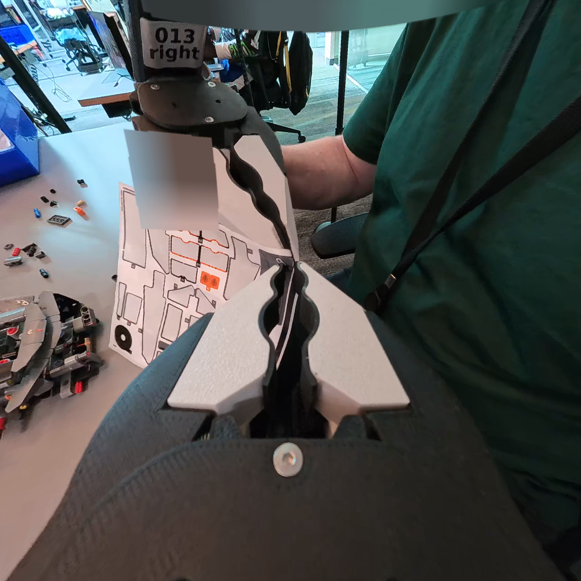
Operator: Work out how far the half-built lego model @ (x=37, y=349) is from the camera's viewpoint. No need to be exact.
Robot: ~19 cm
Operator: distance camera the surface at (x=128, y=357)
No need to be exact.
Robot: ~20 cm
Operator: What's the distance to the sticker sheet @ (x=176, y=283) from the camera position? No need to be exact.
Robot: ~17 cm
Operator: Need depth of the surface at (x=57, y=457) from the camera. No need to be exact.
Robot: ~19 cm
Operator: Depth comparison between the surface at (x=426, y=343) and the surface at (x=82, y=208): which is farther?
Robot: the surface at (x=82, y=208)
